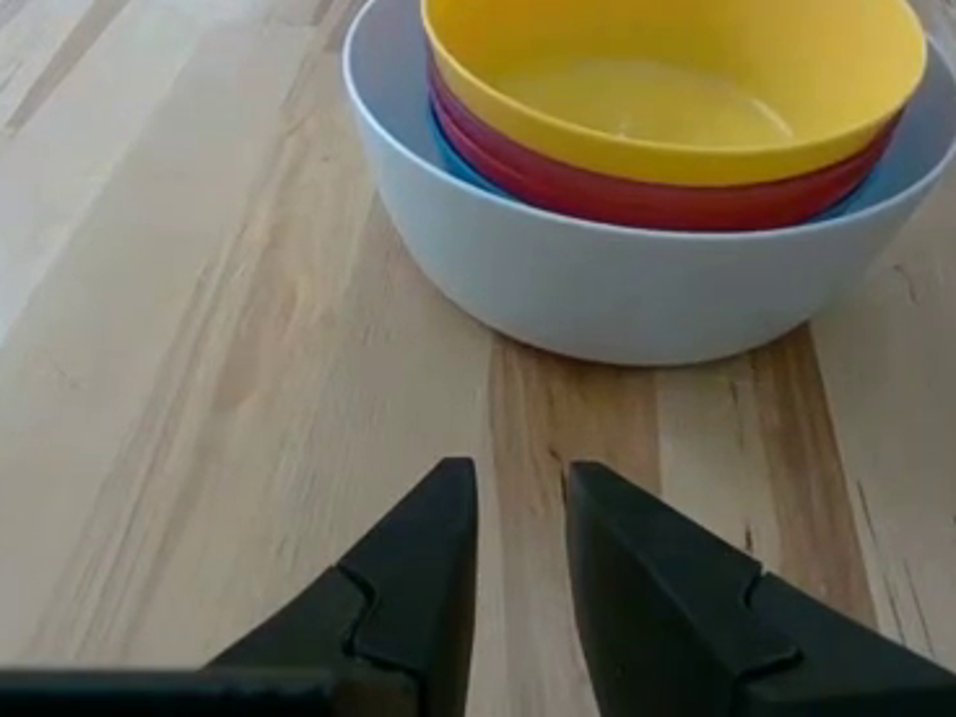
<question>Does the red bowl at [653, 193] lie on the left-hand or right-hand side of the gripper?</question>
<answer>right</answer>
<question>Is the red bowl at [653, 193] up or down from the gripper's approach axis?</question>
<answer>up</answer>
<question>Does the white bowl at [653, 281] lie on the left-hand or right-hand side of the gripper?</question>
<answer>right</answer>
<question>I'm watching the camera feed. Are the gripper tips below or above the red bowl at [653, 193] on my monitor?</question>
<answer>below</answer>
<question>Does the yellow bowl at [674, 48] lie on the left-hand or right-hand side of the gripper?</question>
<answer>right</answer>
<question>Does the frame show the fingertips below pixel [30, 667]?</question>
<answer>no</answer>
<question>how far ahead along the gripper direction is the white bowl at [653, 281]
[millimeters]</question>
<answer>81</answer>
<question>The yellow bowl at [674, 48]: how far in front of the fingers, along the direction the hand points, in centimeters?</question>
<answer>18</answer>
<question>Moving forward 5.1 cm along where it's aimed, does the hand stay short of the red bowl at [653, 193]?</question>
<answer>yes</answer>
